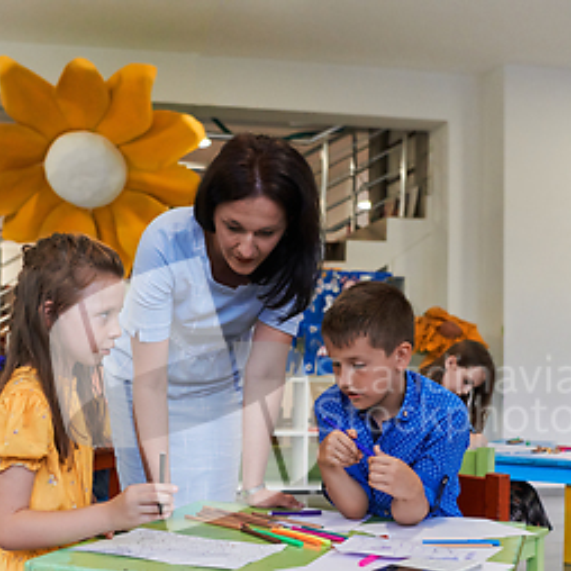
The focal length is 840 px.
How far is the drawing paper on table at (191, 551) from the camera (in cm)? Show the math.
Edge pixels: (72, 548), (284, 545)
True size parallel to the image plane ≈ 26.5 cm
Size in pixels = √((284 - 72)² + (548 - 545)²) = 212 px
Distance = focal length · true size / size in pixels = 840 · 26.5 / 212 = 105.0 cm
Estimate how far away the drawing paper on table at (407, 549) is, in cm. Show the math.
Edge pixels: (334, 544), (491, 556)
True size parallel to the image plane ≈ 20.4 cm
Size in pixels = √((491 - 334)² + (556 - 544)²) = 157 px
Distance = focal length · true size / size in pixels = 840 · 20.4 / 157 = 109.1 cm
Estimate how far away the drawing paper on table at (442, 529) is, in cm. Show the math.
Edge pixels: (353, 530), (519, 526)
True size parallel to the image plane ≈ 25.4 cm
Size in pixels = √((519 - 353)² + (530 - 526)²) = 166 px
Distance = focal length · true size / size in pixels = 840 · 25.4 / 166 = 128.5 cm
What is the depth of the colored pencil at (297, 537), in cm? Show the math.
Edge pixels: (270, 528), (331, 545)
True size parallel to the image plane ≈ 8.5 cm
Size in pixels = √((331 - 270)² + (545 - 528)²) = 63 px
Distance = focal length · true size / size in pixels = 840 · 8.5 / 63 = 113.3 cm
